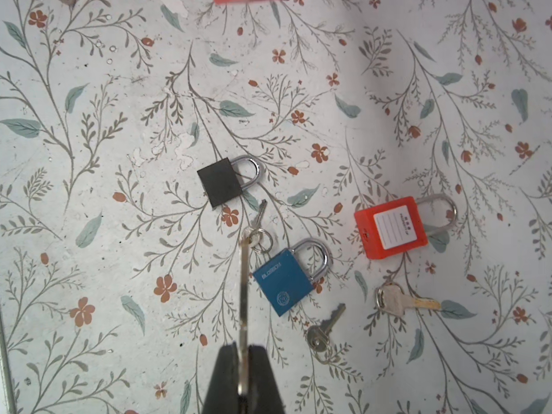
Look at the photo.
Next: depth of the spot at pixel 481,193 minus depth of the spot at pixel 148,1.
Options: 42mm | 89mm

42mm

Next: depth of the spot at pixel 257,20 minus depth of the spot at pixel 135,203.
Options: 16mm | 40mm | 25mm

40mm

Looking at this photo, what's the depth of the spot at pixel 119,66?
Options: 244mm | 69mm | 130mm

244mm

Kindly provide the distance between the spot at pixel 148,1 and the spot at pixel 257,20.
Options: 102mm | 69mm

102mm

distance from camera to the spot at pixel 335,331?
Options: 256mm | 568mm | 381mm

256mm

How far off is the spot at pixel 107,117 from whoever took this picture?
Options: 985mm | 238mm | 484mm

238mm

